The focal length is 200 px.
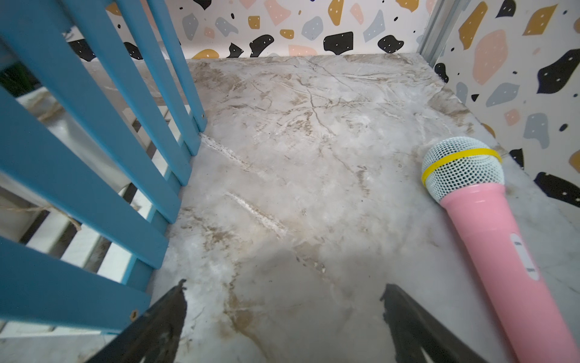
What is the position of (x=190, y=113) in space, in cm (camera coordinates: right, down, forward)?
(-10.8, -7.0, 23.0)

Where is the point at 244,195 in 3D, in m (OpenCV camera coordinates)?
(-0.039, 0.014, 0.192)

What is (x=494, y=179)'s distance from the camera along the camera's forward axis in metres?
0.143

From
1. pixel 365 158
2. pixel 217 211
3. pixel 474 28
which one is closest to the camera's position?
pixel 217 211

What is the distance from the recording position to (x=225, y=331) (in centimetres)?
13.1

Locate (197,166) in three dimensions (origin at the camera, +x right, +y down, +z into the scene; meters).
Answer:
(-0.093, -0.013, 0.215)

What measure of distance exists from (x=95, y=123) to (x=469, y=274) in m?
0.253

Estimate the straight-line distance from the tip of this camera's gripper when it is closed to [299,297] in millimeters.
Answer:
54

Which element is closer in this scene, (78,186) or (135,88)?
(78,186)

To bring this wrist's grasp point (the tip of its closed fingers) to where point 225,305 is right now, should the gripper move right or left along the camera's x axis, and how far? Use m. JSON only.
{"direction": "left", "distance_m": 0.042}

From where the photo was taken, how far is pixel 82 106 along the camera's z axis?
3.82 inches

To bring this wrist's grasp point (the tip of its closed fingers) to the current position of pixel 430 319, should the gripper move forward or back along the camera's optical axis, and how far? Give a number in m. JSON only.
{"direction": "back", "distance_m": 0.024}

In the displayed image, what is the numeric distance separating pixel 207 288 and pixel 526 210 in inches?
10.77

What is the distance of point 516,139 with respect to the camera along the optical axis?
25.8 cm

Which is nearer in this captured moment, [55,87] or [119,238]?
[55,87]

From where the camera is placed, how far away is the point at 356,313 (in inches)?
5.33

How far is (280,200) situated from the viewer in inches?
7.42

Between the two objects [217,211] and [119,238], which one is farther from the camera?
[217,211]

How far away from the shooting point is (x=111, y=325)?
0.110 m

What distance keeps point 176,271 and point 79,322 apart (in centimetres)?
6.3

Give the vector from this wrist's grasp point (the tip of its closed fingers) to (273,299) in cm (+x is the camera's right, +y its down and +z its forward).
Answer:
(-0.9, 2.7, 4.6)

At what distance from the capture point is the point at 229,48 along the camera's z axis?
0.396 m

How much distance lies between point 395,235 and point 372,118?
14.7 centimetres

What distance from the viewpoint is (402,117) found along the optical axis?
0.842 ft

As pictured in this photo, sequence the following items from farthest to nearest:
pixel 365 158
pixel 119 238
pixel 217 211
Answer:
pixel 365 158 → pixel 217 211 → pixel 119 238

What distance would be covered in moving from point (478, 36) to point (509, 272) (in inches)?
13.71

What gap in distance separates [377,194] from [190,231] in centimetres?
16.9
